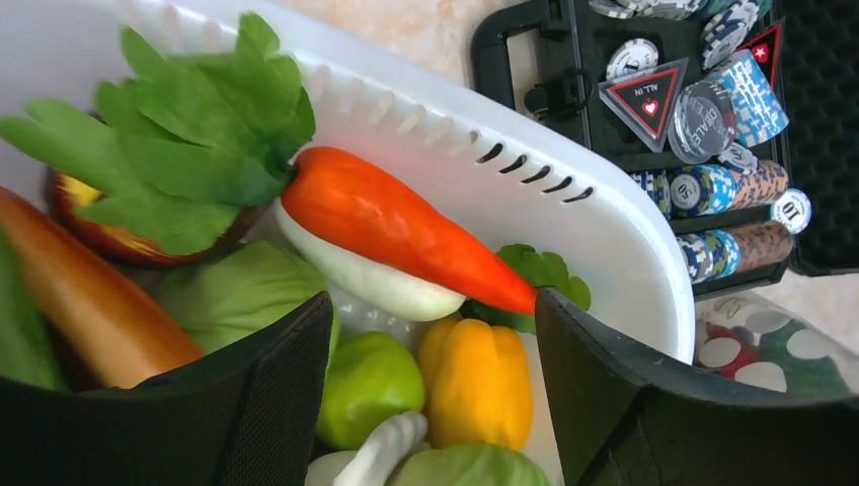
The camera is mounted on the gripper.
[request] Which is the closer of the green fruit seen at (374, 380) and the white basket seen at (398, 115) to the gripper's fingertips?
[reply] white basket
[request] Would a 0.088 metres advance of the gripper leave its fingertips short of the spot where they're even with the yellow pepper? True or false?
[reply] false
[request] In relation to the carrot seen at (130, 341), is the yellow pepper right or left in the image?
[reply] right
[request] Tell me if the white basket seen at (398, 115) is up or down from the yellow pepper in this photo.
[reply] up
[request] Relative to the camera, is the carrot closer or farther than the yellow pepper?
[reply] closer
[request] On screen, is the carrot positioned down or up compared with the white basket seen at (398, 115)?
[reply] down
